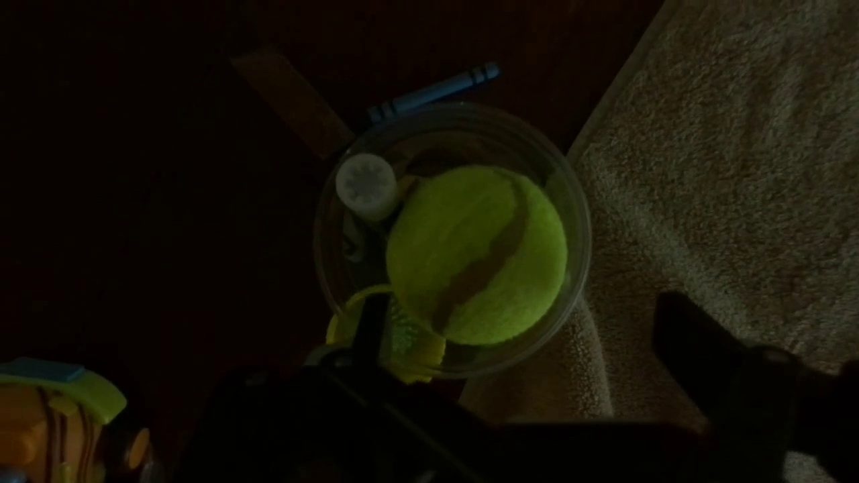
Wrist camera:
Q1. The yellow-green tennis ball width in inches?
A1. 2.3

